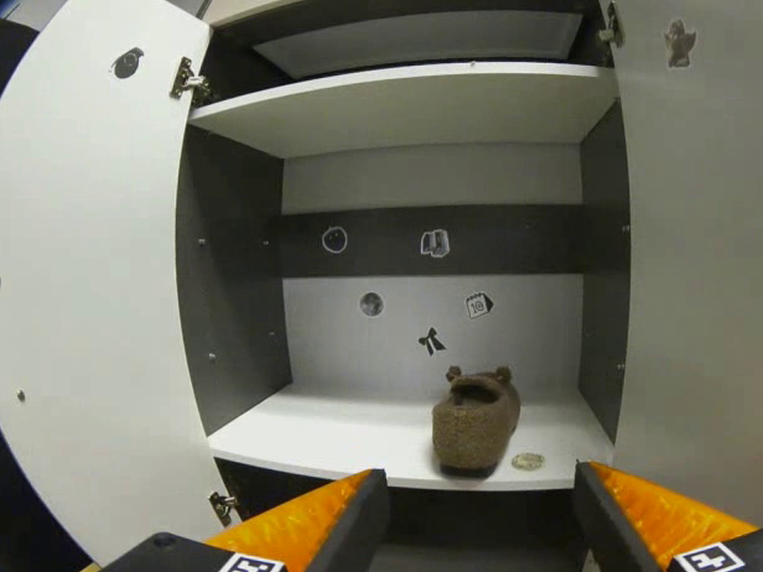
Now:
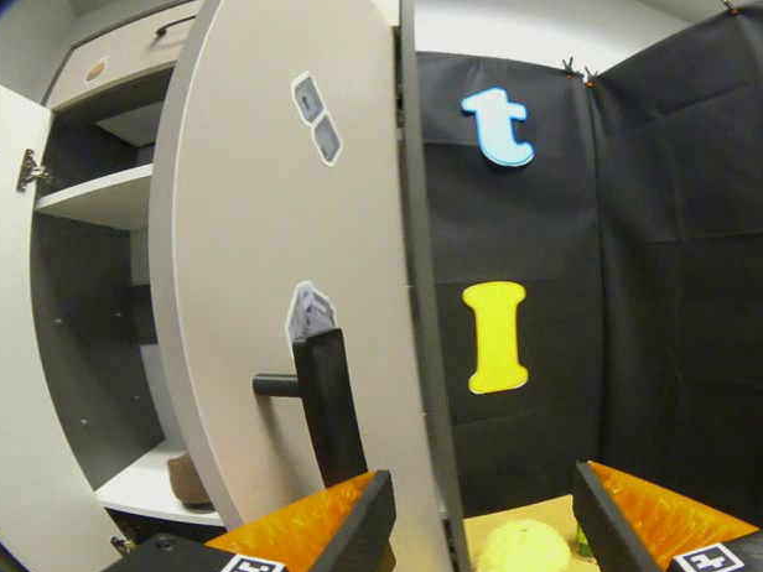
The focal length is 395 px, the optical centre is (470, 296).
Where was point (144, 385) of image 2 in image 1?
[280, 322]
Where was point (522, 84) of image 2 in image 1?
hidden
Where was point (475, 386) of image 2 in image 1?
hidden
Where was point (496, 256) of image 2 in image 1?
hidden
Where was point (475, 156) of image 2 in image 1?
hidden
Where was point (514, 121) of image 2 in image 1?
hidden
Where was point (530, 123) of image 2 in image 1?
hidden
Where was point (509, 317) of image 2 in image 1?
hidden
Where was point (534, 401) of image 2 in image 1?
hidden
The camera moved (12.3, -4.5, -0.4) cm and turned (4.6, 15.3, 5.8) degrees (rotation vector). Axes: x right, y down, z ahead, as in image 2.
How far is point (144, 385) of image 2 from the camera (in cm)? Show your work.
Match in image 1: (280, 322)
Lens distortion: too large to triangulate
Estimated depth ≈ 52.6 cm
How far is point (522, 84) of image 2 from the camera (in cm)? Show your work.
Match in image 1: hidden, so can't triangulate
Estimated depth ≈ 109.4 cm
